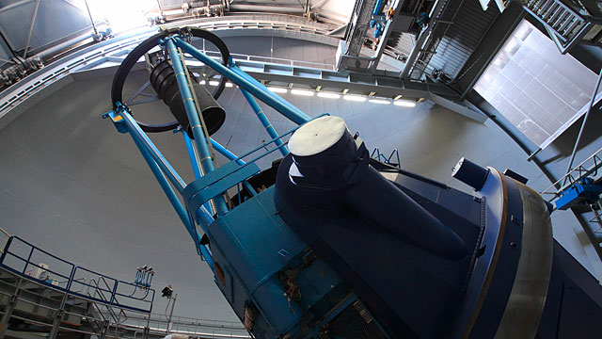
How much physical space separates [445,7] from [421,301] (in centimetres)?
1129

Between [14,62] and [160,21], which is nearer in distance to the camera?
[14,62]

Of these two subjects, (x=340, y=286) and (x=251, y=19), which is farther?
(x=251, y=19)

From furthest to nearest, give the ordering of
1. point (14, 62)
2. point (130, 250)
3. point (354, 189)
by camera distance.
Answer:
point (130, 250)
point (14, 62)
point (354, 189)

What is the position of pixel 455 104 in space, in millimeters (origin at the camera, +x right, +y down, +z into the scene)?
(6218, -2589, 14156)

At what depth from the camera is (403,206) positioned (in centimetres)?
427

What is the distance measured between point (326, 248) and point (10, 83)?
1233 centimetres

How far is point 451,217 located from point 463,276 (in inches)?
34.0

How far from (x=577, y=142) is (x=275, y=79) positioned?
10220 mm

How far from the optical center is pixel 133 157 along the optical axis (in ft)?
48.3

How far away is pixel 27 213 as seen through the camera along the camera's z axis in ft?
39.4

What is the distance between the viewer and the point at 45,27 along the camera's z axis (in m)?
12.4

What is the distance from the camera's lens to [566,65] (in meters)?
10.0

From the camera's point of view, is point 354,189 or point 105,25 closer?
point 354,189

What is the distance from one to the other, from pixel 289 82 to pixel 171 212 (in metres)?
7.44

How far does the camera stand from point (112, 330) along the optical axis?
33.9 feet

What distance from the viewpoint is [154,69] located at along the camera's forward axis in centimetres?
910

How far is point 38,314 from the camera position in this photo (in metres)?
7.14

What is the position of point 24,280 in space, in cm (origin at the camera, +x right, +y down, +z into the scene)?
(-555, 222, 708)

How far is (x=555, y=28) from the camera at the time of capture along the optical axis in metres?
8.47

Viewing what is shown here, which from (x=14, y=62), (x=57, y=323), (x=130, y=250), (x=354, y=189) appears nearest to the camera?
(x=354, y=189)

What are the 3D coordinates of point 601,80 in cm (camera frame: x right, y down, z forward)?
(800, -237, 938)

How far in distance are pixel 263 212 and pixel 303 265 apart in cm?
98
